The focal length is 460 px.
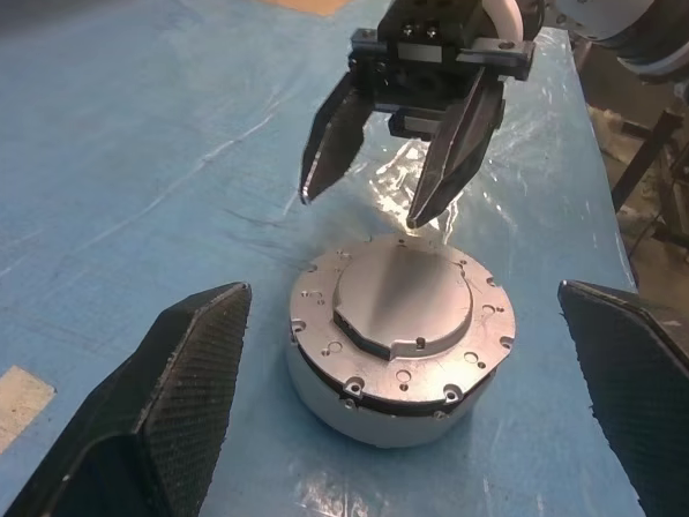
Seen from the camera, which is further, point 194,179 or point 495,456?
point 194,179

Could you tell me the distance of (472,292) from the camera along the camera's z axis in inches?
7.63

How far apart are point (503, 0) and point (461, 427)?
18.0 cm

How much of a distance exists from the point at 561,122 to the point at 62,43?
0.492m

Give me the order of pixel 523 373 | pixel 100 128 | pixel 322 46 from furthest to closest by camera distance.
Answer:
pixel 322 46 > pixel 100 128 > pixel 523 373

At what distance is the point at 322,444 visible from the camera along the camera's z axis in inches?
7.30

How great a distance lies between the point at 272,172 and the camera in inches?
12.67

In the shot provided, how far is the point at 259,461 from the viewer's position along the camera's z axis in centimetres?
17.8

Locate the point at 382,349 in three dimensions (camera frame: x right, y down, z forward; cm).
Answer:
(1.4, 3.3, 16.6)

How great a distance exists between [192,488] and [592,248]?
0.988 feet

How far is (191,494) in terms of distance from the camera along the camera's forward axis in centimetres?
7.2

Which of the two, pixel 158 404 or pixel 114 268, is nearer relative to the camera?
pixel 158 404

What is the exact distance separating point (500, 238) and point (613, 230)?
96 millimetres

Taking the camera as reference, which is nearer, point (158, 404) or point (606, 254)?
point (158, 404)

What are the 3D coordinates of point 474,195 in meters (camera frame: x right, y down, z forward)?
(0.095, -0.046, 0.328)

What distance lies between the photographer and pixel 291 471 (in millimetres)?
176

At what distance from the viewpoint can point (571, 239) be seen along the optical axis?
305mm

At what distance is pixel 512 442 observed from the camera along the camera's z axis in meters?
0.195

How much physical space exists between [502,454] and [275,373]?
4.11 inches

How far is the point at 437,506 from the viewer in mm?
173

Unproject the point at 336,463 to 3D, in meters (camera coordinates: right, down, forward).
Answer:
(-0.003, 0.082, 0.181)

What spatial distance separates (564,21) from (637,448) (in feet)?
0.764

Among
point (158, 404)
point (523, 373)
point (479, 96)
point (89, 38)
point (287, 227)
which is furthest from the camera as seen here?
point (89, 38)
